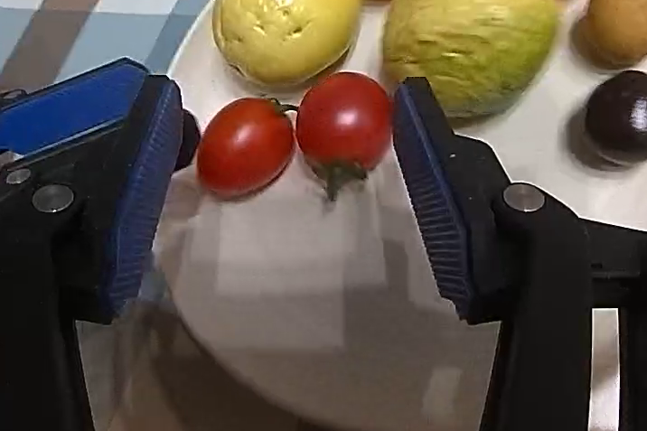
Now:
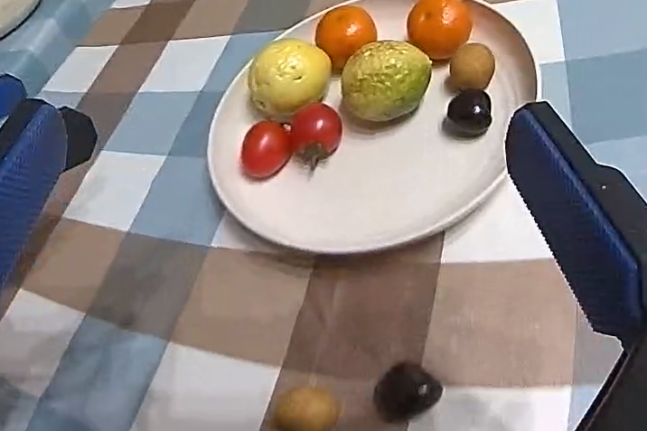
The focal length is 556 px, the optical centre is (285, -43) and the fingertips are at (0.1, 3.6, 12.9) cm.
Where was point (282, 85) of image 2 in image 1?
[265, 44]
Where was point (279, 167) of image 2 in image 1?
[270, 180]
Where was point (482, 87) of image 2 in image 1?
[644, 62]
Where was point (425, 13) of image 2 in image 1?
out of view
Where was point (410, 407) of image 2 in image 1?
out of view
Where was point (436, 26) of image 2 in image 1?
out of view
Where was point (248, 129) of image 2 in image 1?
[218, 109]
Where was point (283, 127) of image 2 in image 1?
[279, 111]
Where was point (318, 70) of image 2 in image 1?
[337, 8]
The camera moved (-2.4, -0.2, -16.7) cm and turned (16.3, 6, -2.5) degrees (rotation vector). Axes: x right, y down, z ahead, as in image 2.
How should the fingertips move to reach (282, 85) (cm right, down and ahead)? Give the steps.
Same point in image 1: (265, 44)
Lens distortion: small
Without the rotation = (265, 44) rotated by (-16.3, -6, 2.5) degrees = (193, 218)
Parallax in y = 218 - 85 = 133 px
Pixels from centre = 218 - (-43) = 261 px
Depth = (focal length * move down - pixels from centre * move ahead) / parallax = (556 * (-0.2) - 261 * (-16.7)) / 133 = (-111.2 - (-4358.7)) / 133 = 4247.5 / 133 = 31.9 cm
Right of the camera = (x - centre x) * depth / focal length = (282 - 285) * 31.9 / 556 = -0.2 cm
Down from the camera = (y - centre y) * depth / focal length = (85 - (-43)) * 31.9 / 556 = 7.3 cm
Offset = (right, down, depth) - fingertips = (-0.2, 7.3, 31.9) - (0.1, 3.6, 12.9) = (-0.3, 3.7, 19.0) cm
Between the fingers? no
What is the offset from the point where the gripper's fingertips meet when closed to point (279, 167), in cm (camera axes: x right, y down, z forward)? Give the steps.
Same point in image 1: (270, 180)
Lens distortion: small
Without the rotation = (270, 180) rotated by (-16.3, -6, 2.5) degrees = (187, 395)
Parallax in y = 395 - 167 = 228 px
Pixels from centre = 395 - (-43) = 438 px
Depth = (focal length * move down - pixels from centre * move ahead) / parallax = (556 * (-0.2) - 438 * (-16.7)) / 228 = (-111.2 - (-7314.6)) / 228 = 7203.4 / 228 = 31.6 cm
Right of the camera ~ -0.4 cm
Down from the camera ~ 12.6 cm
Offset = (right, down, depth) - fingertips = (-0.4, 12.6, 31.6) - (0.1, 3.6, 12.9) = (-0.5, 9.0, 18.7) cm
Between the fingers? no
